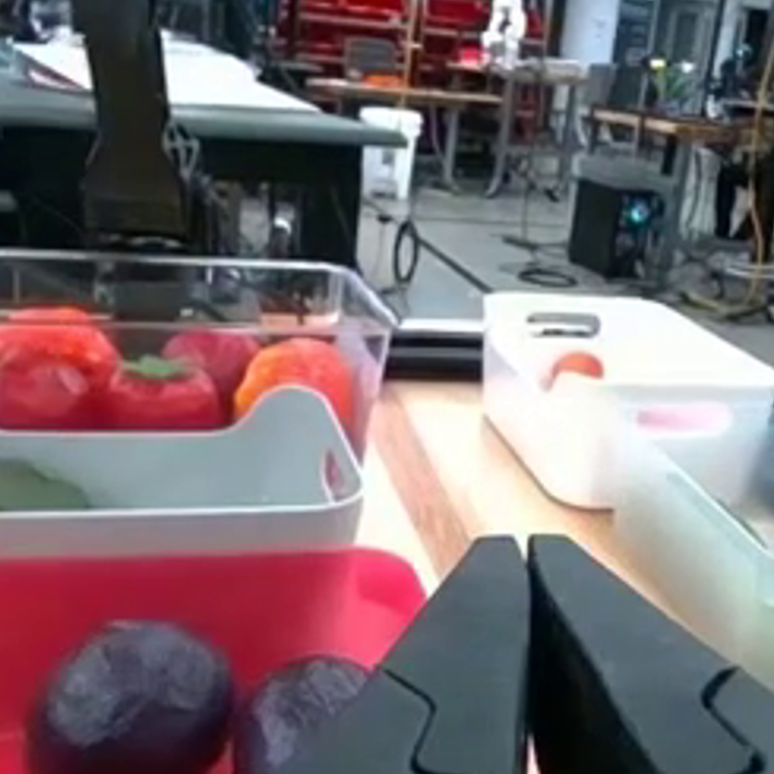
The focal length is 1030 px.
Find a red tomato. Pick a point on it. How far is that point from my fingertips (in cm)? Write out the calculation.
Where the fingertips would meet: at (528, 587), depth ≈ 10.9 cm
Red tomato: at (165, 399), depth ≈ 56.1 cm
Ahead = object depth - fingertip depth = 56.1 - 10.9 = 45.2 cm
Right of the fingertips ≈ -15.4 cm
Down from the fingertips ≈ -2.6 cm
Distance = √(ahead² + right² + down²) = √(45.2² + (-15.4)² + (-2.6)²) = 47.8 cm
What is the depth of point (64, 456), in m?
0.477
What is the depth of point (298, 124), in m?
1.493
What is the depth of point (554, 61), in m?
4.761
